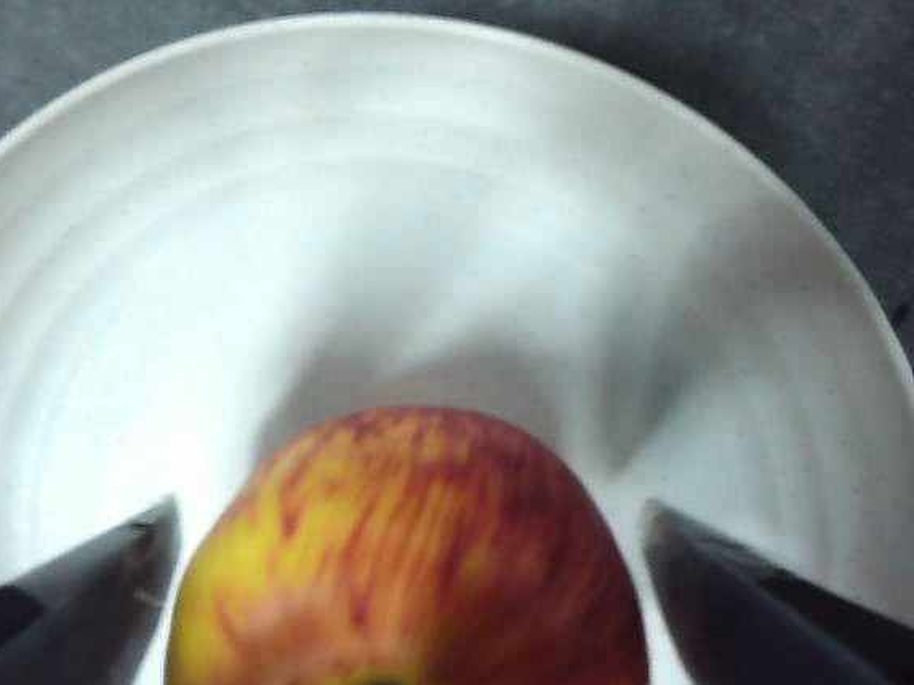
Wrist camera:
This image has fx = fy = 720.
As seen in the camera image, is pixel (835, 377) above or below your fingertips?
above
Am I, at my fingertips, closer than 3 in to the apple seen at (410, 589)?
yes
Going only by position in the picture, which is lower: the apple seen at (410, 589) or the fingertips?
the apple seen at (410, 589)
